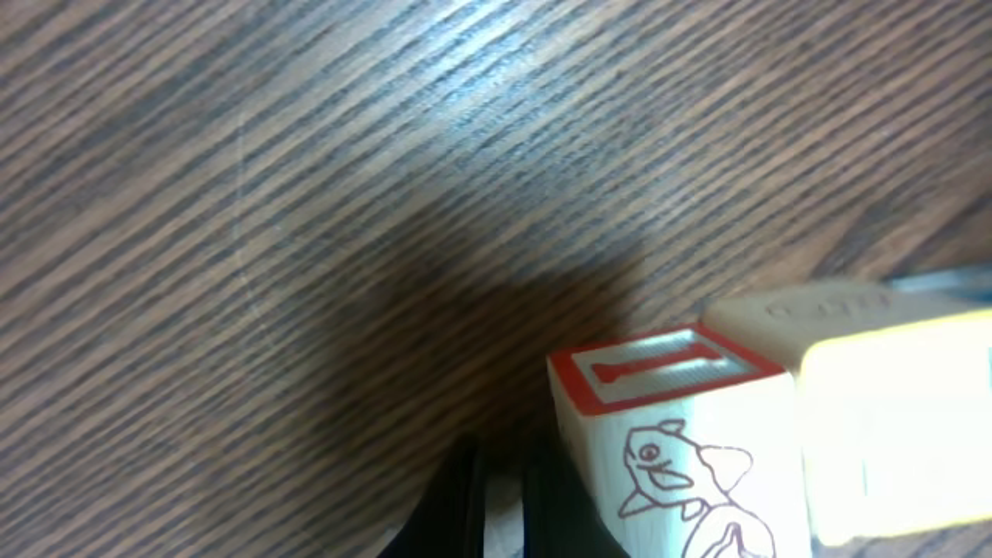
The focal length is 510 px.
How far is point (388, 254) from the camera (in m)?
0.091
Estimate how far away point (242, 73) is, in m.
0.085
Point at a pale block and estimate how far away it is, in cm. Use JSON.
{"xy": [673, 402], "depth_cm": 6.8}
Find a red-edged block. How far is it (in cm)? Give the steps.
Location: (591, 366)
Opposite edges: (564, 386), (744, 348)
Apparent span = √((744 − 564)² + (386 − 348)²) = 184 px
True span ≈ 3.0 cm
Depth = focal length × true span ÷ apparent span = 510 × 3.0 ÷ 184 = 8.3 cm
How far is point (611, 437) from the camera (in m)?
0.068
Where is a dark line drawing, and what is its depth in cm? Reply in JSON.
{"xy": [687, 473], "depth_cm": 6.8}
